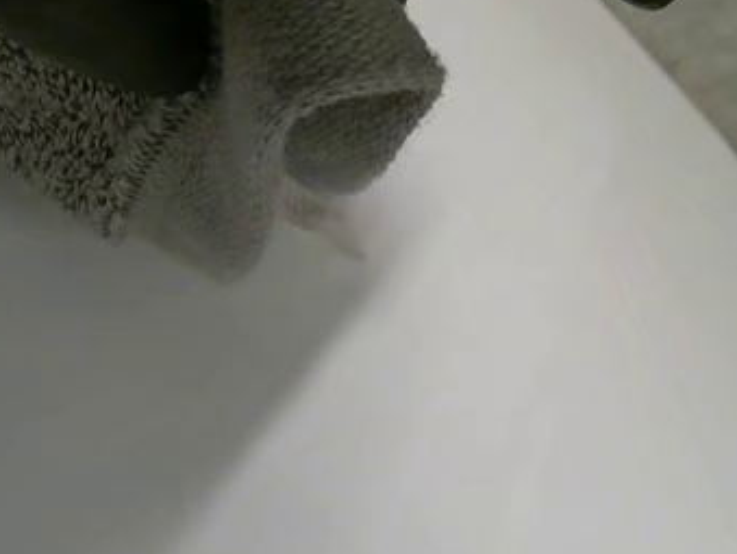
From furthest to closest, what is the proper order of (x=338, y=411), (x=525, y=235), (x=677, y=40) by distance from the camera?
(x=677, y=40), (x=525, y=235), (x=338, y=411)

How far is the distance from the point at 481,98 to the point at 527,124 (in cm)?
3.2

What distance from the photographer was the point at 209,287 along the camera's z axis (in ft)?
0.677

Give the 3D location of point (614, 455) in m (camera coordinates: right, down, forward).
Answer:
(0.082, 0.059, 0.301)

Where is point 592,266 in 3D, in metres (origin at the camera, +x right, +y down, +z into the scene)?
(0.093, -0.005, 0.364)

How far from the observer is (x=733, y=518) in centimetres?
33.8

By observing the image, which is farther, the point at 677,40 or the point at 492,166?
the point at 677,40

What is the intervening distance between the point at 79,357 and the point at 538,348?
17.4 cm

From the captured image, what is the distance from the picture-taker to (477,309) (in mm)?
288

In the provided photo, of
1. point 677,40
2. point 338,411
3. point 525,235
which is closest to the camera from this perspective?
point 338,411

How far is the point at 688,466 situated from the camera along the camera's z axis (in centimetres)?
33.3

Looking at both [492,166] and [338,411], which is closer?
[338,411]

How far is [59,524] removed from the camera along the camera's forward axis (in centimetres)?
15.6

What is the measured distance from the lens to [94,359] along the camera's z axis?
0.175 metres

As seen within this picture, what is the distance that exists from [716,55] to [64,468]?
0.591 meters

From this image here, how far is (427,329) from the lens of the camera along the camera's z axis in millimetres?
264

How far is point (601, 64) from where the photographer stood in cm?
53.8

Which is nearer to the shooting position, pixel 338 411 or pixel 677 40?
pixel 338 411

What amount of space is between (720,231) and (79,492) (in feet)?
1.471

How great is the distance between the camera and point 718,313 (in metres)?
0.441

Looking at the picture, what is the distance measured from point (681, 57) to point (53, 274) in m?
0.570

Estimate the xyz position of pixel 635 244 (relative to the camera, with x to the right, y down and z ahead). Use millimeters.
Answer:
(125, -16, 411)

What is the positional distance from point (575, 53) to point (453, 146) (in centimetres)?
21.5
